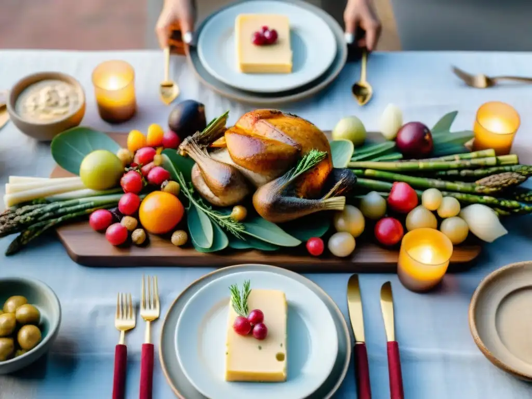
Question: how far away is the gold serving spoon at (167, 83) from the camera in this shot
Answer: Looks like 142.9cm.

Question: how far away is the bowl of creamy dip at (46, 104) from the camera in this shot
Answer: Looks like 133.3cm.

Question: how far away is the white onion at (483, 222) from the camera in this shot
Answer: Looks like 121.6cm.

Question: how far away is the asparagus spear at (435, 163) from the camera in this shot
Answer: Looks like 128.7cm.

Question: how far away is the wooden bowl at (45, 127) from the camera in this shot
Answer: Looks like 131.1cm.

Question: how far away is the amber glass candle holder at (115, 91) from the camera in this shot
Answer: Looks like 134.1cm.

